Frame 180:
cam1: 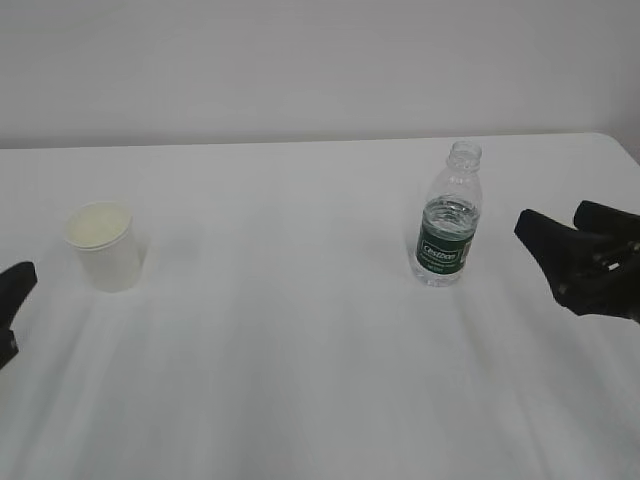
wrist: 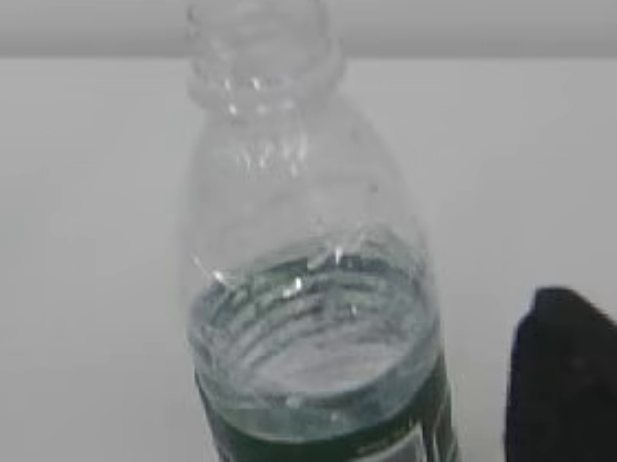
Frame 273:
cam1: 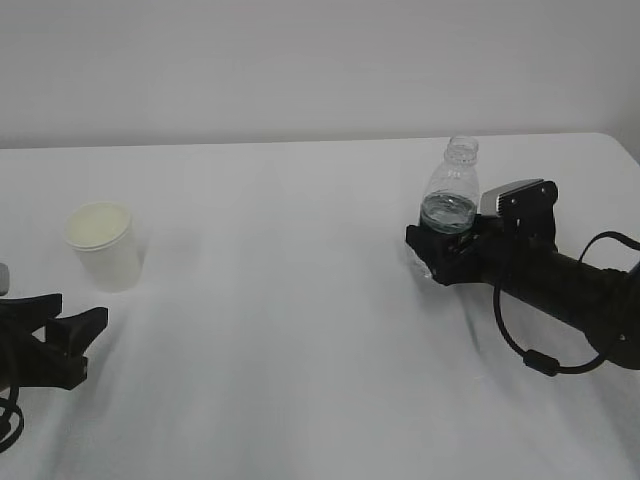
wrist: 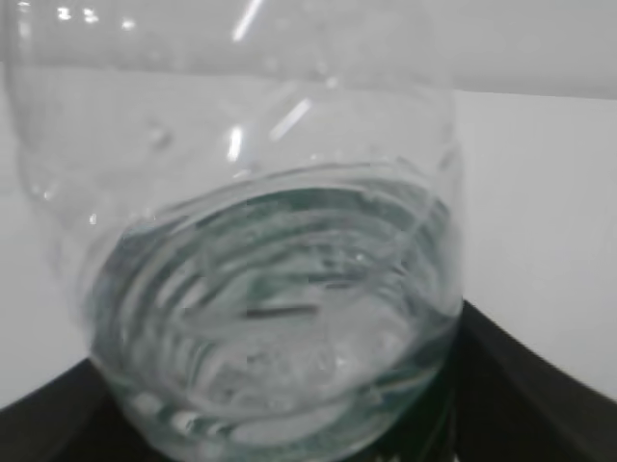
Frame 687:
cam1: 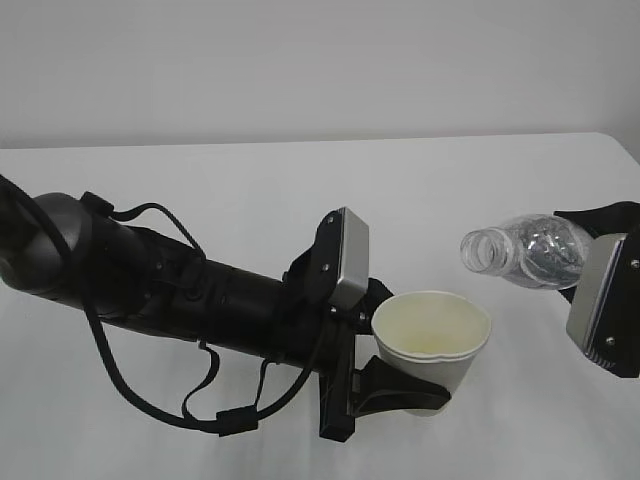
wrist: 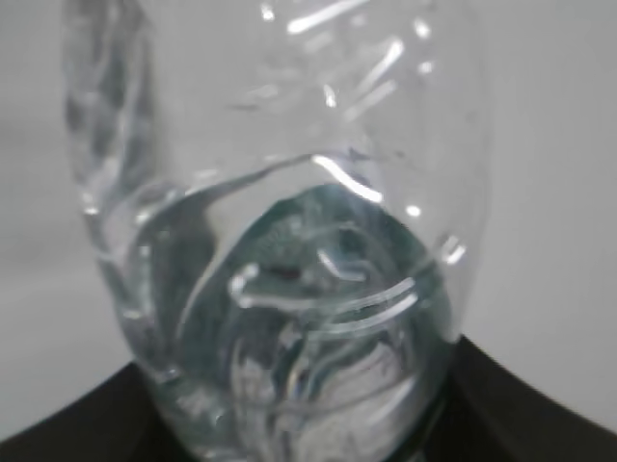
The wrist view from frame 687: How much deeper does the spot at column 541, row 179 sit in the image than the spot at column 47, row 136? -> approx. 17.5 centimeters
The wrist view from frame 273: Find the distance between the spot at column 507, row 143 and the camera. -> approx. 27.1 centimeters
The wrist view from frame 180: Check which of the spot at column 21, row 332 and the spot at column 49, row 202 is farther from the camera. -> the spot at column 49, row 202
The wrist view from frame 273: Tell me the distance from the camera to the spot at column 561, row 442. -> approx. 6.3 centimeters
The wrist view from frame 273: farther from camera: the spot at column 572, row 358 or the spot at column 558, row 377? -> the spot at column 572, row 358
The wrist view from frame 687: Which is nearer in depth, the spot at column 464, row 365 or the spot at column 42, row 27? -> the spot at column 464, row 365
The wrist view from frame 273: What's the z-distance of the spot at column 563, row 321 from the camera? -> approx. 16.6 centimeters
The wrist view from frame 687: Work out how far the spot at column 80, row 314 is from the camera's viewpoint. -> approx. 23.1 centimeters
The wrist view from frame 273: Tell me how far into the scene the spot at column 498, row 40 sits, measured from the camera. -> approx. 32.8 centimeters
